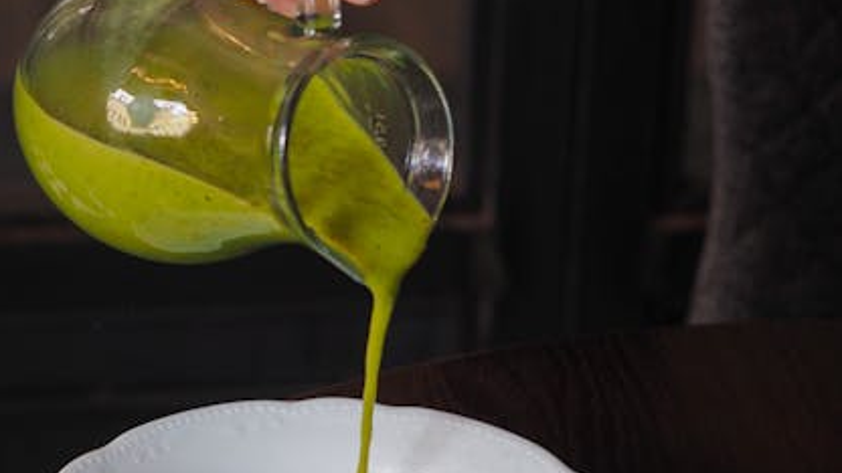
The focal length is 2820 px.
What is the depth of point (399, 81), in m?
0.949
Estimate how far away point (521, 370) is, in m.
1.095
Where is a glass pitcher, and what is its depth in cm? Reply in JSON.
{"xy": [229, 122], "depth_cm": 89.1}
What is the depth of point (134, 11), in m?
0.915
